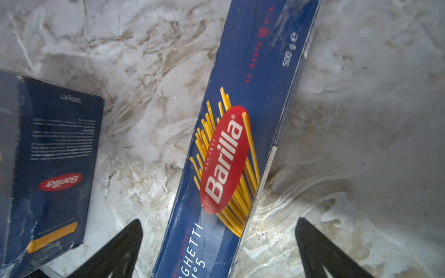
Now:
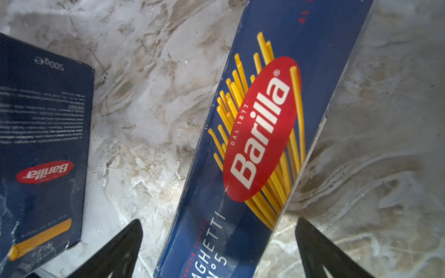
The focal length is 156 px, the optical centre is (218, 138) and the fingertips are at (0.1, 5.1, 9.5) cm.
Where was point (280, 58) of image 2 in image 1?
[235, 106]
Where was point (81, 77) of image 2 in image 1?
[94, 107]
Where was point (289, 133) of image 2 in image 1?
[245, 161]
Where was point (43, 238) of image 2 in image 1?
[53, 237]
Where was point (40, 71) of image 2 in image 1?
[63, 105]
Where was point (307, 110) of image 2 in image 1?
[257, 144]
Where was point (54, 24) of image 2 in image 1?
[76, 63]
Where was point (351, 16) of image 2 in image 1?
[281, 79]
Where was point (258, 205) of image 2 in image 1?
[226, 217]
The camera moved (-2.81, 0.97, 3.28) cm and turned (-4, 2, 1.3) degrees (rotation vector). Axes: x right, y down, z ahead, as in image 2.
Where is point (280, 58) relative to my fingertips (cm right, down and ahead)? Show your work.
In image 1: (235, 106)
Lens distortion: small
Corrected for the turn = (235, 106) rotated by (4, -2, -1.3) degrees = (229, 94)
Shift in x = 229 - 280 = -51 px
Pixels from centre = 229 - 218 = 11 px
Depth = (focal length * move right - pixels from centre * move ahead) / shift = (156 * (-2.81) - 11 * 3.28) / (-51) = (-438.36 - 36.08) / (-51) = -474.44 / (-51) = 9.3 cm
Right of the camera ≈ 3.6 cm
Down from the camera ≈ -4.4 cm
Offset = (right, down, depth) - fingertips = (3.6, -4.4, 9.3) - (0.1, 5.1, 9.5) = (3.5, -9.5, -0.2) cm
Between the fingers? no
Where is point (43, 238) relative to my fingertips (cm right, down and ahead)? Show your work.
In image 1: (53, 237)
Lens distortion: small
Corrected for the turn = (53, 237) rotated by (4, -2, -1.3) degrees = (51, 229)
Shift in y = 229 - 238 = -9 px, too small to triangulate
Depth ≈ 14.5 cm
Right of the camera ≈ -16.4 cm
Down from the camera ≈ 8.8 cm
Offset = (right, down, depth) - fingertips = (-16.4, 8.8, 14.5) - (0.1, 5.1, 9.5) = (-16.5, 3.7, 5.0) cm
Between the fingers? no
